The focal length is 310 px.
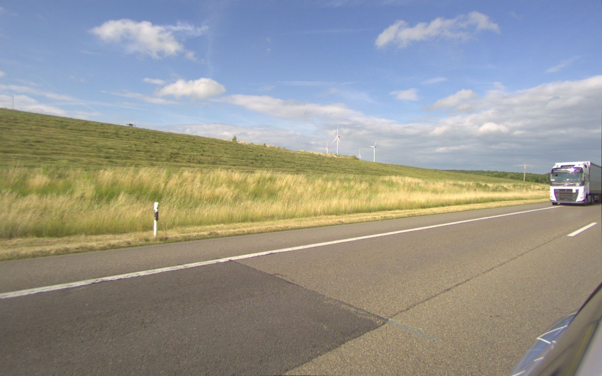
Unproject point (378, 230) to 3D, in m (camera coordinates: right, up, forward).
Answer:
(2.84, -1.54, 10.80)

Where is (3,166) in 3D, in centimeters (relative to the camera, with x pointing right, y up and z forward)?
(-1799, 107, 1907)

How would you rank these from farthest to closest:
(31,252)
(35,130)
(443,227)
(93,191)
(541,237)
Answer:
1. (35,130)
2. (93,191)
3. (443,227)
4. (541,237)
5. (31,252)

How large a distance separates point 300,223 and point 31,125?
49.0m

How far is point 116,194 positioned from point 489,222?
1865cm

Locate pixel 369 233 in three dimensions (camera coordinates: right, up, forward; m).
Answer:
(2.31, -1.52, 9.94)

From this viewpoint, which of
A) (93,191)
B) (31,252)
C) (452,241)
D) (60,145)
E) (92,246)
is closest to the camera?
(31,252)

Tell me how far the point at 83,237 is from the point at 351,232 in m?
8.21

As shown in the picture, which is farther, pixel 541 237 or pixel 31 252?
pixel 541 237

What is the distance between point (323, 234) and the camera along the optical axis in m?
9.70

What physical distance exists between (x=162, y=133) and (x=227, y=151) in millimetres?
23589

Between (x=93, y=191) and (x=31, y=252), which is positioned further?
(x=93, y=191)

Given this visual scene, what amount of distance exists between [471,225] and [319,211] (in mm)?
7054

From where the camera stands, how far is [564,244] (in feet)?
26.0

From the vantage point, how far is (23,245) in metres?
7.89

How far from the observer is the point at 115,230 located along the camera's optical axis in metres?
10.4

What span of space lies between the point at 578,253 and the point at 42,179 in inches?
834

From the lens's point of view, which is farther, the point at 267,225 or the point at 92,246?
the point at 267,225

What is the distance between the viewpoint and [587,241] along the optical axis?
8.64 metres

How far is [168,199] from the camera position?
18878 millimetres

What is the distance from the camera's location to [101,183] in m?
19.7

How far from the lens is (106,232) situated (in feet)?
33.3

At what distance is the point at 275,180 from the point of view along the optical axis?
29275 mm
